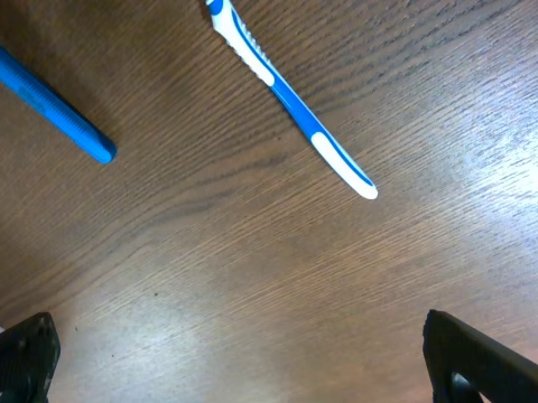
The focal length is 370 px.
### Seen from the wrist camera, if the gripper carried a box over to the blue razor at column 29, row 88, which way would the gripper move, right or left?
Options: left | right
left

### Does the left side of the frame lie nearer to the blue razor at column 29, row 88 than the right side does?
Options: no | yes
yes

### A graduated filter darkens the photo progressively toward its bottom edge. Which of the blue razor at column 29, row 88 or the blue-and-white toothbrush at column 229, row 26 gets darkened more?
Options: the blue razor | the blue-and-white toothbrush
the blue razor

